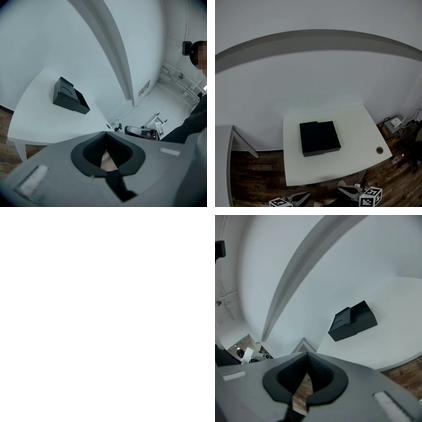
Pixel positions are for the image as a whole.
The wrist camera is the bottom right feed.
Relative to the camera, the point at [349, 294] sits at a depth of 598 mm.
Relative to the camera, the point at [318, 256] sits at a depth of 513 mm.
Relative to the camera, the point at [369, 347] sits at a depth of 229 mm.
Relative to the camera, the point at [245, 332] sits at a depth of 2071 mm.
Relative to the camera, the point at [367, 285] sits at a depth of 502 mm.
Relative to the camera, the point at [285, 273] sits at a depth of 583 mm.
